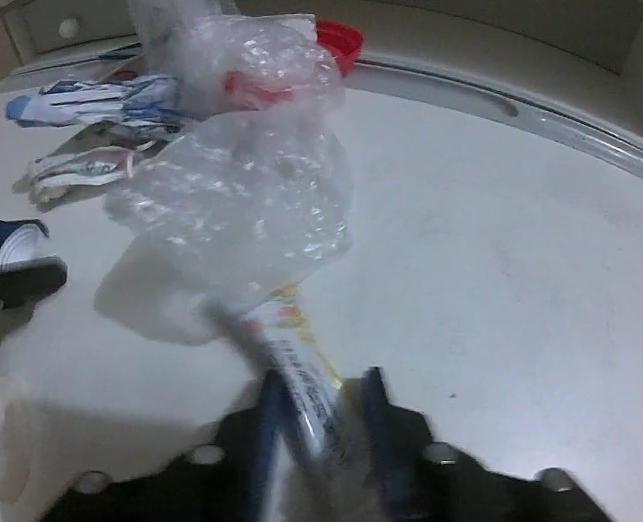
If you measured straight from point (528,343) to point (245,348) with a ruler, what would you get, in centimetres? 11.0 centimetres
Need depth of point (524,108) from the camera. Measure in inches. 9.0 inches
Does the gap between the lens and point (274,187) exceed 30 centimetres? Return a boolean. False
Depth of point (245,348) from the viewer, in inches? 5.4 inches
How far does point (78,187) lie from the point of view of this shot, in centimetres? 19.3 centimetres
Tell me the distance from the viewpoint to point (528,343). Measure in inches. 5.3 inches
